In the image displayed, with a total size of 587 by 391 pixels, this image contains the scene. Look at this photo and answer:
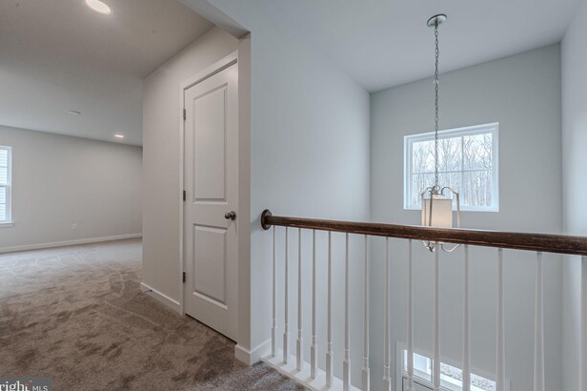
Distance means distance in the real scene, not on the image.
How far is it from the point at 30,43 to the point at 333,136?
114 inches

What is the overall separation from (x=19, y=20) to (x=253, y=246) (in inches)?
100

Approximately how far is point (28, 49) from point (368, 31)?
3.11 meters

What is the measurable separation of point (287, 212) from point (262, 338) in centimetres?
87

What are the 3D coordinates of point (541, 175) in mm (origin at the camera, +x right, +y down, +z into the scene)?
(2392, -188, 2592)

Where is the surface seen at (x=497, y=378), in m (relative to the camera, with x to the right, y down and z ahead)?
(0.81, 0.72, 1.06)

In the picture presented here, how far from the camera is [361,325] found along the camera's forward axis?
3274 millimetres

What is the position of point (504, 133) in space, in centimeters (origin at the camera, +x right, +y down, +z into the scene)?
(216, -64, 275)

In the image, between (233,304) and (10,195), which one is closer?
(233,304)

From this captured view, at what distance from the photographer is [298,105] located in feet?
7.13

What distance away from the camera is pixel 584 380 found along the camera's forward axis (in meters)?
0.90

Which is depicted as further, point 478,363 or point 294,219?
point 478,363

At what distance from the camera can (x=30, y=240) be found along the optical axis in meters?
5.19

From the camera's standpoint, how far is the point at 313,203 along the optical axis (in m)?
2.38

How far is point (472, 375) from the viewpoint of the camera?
9.98 ft

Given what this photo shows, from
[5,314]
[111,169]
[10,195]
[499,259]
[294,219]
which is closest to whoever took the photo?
[499,259]

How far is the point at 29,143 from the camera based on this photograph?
16.9 ft

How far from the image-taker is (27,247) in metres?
5.14

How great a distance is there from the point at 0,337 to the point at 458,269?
4.13 metres

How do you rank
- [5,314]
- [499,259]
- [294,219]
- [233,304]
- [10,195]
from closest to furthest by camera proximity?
[499,259], [294,219], [233,304], [5,314], [10,195]

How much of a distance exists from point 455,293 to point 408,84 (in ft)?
8.20

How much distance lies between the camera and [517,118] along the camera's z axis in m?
2.68

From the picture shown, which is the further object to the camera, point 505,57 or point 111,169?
point 111,169
